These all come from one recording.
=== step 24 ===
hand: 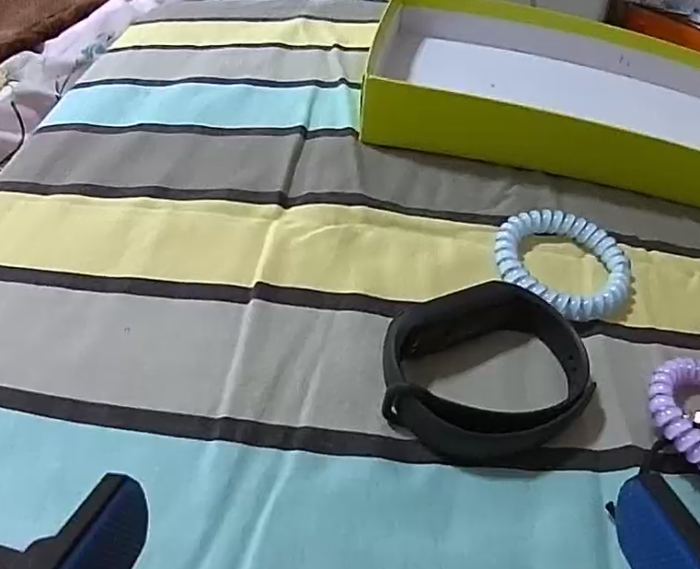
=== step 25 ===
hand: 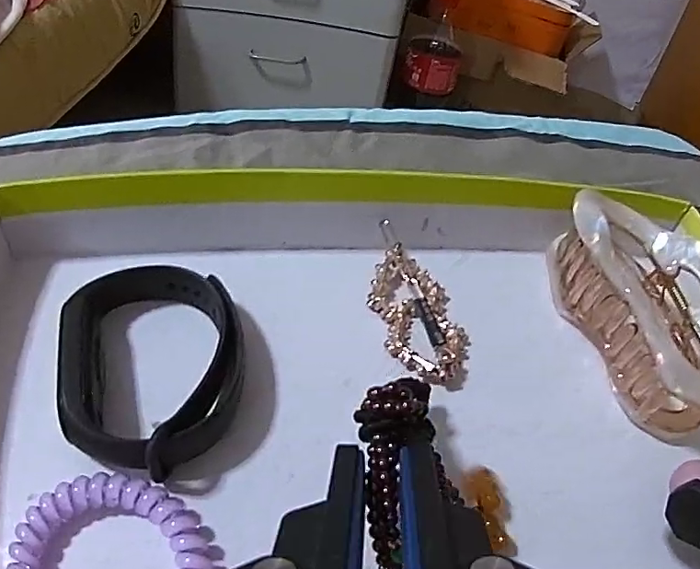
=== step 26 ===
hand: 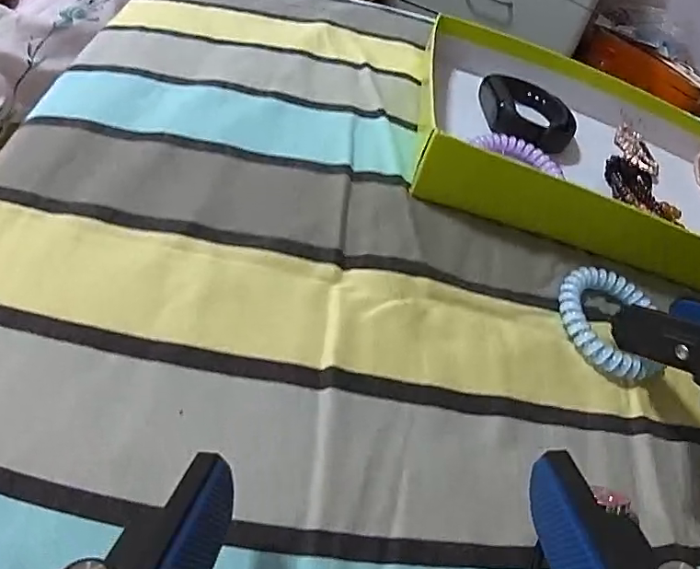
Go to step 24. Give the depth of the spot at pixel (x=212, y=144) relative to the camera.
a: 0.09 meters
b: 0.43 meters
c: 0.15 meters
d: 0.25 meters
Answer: d
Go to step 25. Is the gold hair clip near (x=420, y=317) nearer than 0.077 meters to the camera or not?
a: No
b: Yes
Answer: a
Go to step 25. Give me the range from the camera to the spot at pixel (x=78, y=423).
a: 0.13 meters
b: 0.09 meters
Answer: a
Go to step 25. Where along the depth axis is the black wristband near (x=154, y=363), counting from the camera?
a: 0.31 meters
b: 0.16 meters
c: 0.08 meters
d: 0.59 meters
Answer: b
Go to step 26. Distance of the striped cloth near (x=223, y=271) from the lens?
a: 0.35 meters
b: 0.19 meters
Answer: b
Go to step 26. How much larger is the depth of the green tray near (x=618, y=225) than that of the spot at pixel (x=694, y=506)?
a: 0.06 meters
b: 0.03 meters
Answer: a
